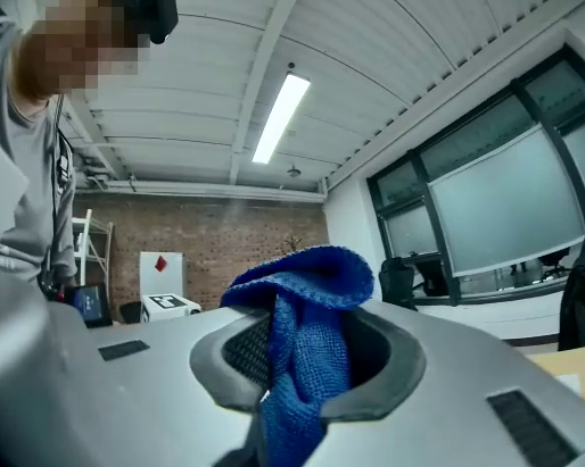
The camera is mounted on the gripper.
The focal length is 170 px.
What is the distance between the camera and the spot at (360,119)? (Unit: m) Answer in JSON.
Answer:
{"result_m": 1.84}
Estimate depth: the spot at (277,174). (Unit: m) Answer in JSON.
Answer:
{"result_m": 3.07}
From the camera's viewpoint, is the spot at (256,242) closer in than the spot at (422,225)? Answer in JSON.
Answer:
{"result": false}
